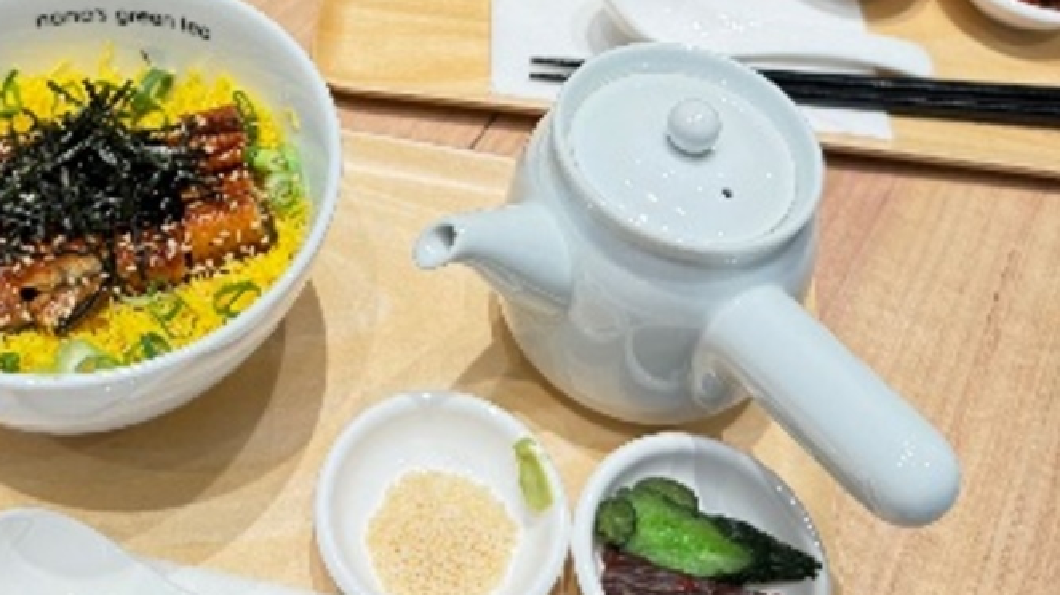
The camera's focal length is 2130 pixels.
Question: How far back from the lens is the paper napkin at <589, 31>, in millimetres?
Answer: about 718 mm

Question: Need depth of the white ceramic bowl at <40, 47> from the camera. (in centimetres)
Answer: about 63 cm

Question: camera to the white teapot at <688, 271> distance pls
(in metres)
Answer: about 0.55 m

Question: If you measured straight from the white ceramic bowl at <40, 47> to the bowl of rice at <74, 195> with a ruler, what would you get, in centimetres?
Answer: about 6 cm

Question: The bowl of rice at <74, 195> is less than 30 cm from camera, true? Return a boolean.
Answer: false

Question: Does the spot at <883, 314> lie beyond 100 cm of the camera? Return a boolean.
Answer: false

